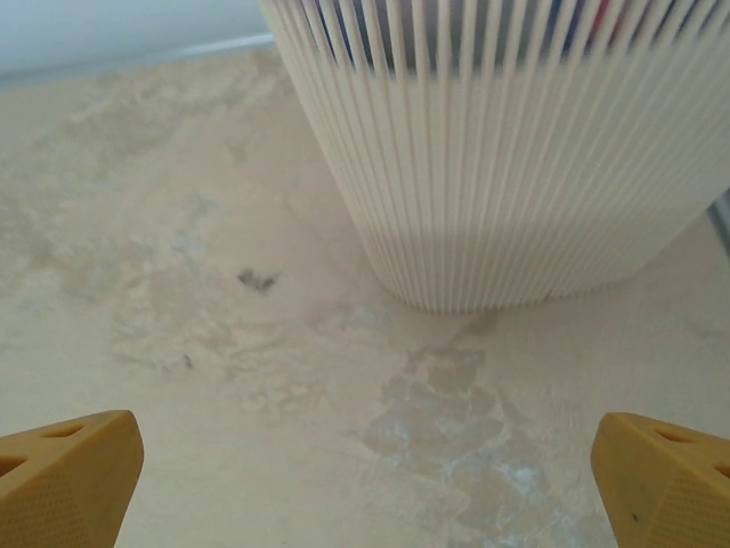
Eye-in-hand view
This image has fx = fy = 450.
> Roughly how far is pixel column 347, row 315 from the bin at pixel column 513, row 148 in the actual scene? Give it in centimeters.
About 17.5 cm.
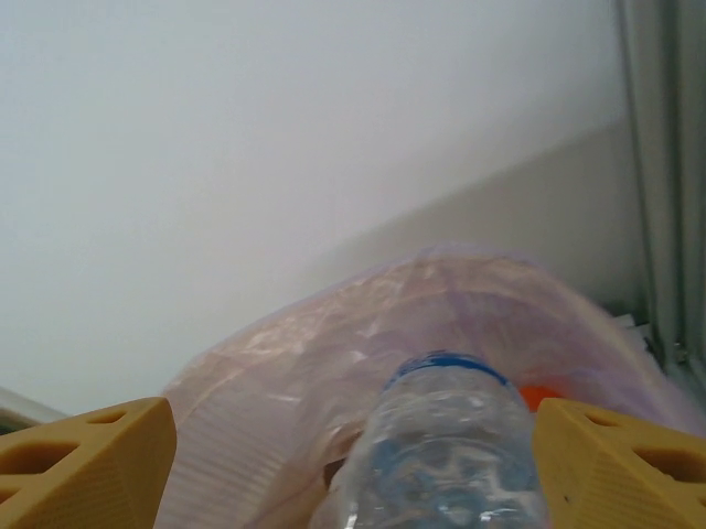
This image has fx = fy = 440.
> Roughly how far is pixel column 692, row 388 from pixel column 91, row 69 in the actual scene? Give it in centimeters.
About 57.8 cm.
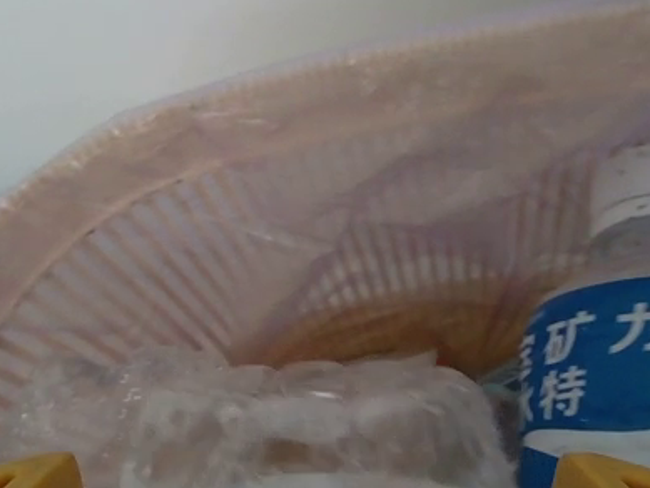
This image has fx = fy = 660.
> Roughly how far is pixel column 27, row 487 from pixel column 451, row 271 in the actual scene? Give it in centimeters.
About 15.9 cm.
